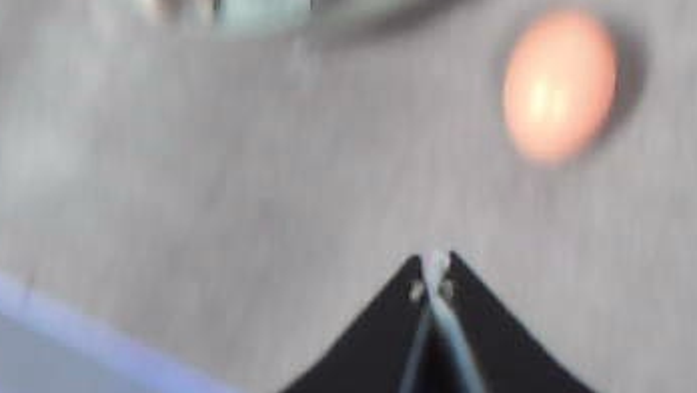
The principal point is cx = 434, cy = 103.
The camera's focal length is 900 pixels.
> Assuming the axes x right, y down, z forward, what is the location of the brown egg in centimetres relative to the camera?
(5.0, -1.4, 34.7)
